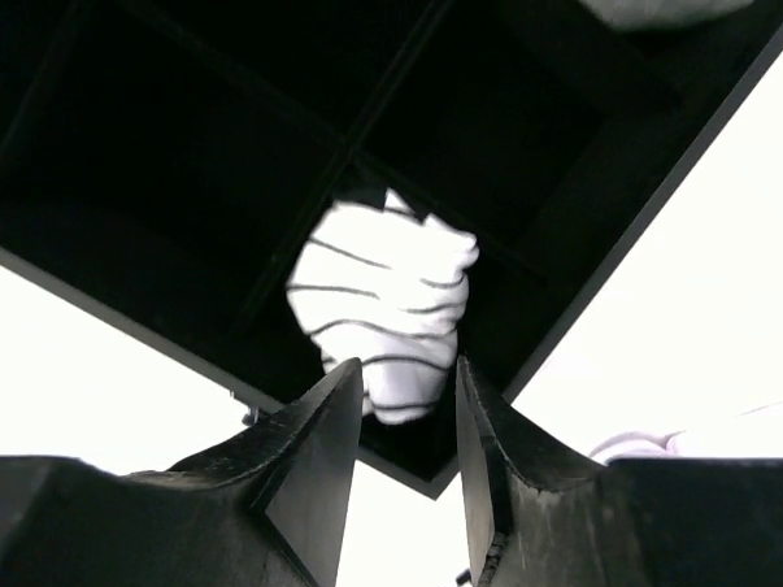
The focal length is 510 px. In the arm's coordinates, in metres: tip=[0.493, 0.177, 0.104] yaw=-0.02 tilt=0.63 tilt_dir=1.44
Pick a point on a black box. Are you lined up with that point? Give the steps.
Black box: at (157, 287)
Spot straight below the gripper: (405, 349)
Offset right in the image ≈ -0.083 m
Offset up in the image ≈ 0.019 m
Image right, in the arm's axes = (cos(yaw), sin(yaw)) = (cos(-0.02), sin(-0.02)) = (1.000, -0.020)
Image up, in the arm's axes = (-sin(yaw), cos(yaw)) = (0.020, 1.000)
Move = offset right * image right + offset up * image up = -0.083 * (1.000, -0.020) + 0.019 * (0.020, 1.000) = (-0.083, 0.021) m
Target = tip + move = (0.493, 0.177) + (-0.083, 0.021) = (0.410, 0.198) m
Distance to move = sqrt((-0.083)^2 + 0.021^2) = 0.086 m
Lined up (within 0.02 m)? 0.086 >= 0.02, so no
